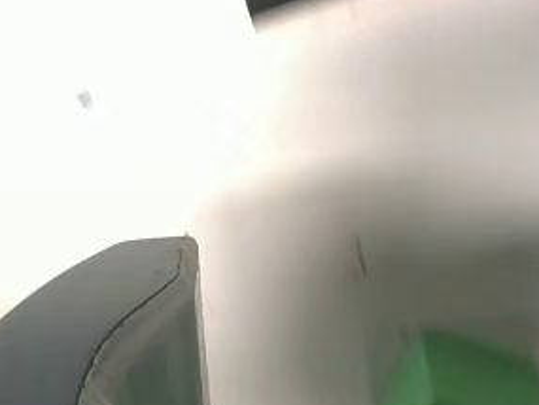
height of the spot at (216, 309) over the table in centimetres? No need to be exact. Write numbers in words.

Zero centimetres.

